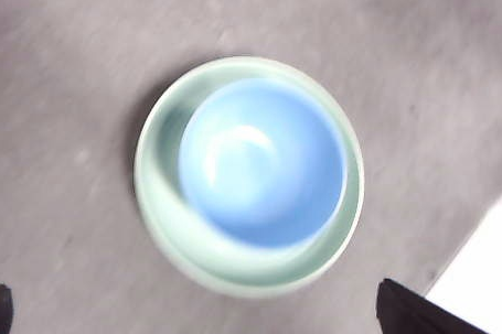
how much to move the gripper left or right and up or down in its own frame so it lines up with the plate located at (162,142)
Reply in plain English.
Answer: To line the gripper up with the plate located at (162,142) in its own frame, it should move 3 centimeters to the left and 5 centimeters down.
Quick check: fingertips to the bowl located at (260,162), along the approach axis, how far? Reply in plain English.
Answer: Only counting the approach direction, the bowl located at (260,162) is forward of the fingertip plane by 31 centimeters.
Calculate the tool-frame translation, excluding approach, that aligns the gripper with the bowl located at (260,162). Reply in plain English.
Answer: To line the gripper up with the bowl located at (260,162) in its own frame, it should move 6 centimeters to the right and 7 centimeters down.
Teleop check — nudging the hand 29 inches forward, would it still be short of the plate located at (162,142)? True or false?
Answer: False
